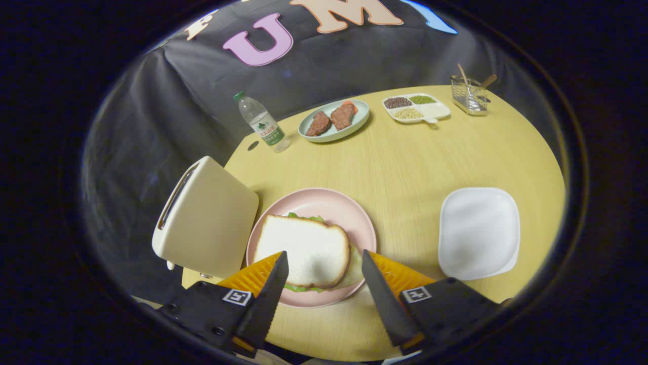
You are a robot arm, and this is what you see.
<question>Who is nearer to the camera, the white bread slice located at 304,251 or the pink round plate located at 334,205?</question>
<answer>The white bread slice, I think.</answer>
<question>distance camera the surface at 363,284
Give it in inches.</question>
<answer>The surface at 363,284 sits about 6.9 in away.</answer>
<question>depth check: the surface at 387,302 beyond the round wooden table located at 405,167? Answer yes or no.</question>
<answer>no</answer>
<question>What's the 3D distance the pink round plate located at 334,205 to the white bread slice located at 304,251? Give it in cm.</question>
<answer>roughly 9.6 cm</answer>
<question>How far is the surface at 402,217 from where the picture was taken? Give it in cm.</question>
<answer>Estimated at 22.0 cm.</answer>
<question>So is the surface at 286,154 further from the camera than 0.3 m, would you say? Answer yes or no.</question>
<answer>yes</answer>
